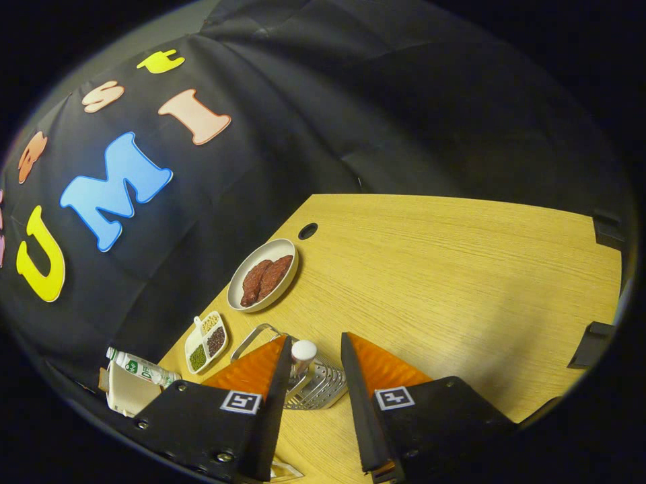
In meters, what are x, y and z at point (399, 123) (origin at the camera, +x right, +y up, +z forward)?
(0.256, 0.455, 0.603)

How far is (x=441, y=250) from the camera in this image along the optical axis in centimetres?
25.5

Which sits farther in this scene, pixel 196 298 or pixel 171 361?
pixel 196 298

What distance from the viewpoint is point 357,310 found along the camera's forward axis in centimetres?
26.4

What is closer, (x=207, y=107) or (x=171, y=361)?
(x=171, y=361)

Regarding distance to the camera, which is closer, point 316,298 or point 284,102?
point 316,298

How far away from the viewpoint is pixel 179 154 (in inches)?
22.39

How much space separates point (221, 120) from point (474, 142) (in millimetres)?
858

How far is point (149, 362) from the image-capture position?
0.971ft

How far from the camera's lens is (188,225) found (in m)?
0.606

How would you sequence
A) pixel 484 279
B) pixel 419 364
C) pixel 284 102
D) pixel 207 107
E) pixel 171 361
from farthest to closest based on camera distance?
pixel 284 102 > pixel 207 107 > pixel 171 361 > pixel 484 279 > pixel 419 364

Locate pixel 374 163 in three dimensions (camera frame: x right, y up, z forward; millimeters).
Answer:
(197, 343, 777)

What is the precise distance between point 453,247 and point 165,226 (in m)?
0.732

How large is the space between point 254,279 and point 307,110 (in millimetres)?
740

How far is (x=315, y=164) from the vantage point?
83.6cm

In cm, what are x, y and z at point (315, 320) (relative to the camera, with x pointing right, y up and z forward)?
(-1.0, -12.7, 29.4)

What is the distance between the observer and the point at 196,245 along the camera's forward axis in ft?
2.044

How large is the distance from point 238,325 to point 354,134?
78.1 cm

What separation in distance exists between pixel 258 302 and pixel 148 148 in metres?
0.694

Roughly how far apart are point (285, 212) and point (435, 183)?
0.559 m

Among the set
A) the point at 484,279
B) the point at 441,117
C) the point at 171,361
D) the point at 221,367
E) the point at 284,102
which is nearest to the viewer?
the point at 484,279

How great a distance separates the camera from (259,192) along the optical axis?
73.6 cm

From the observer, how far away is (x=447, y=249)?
0.249 metres
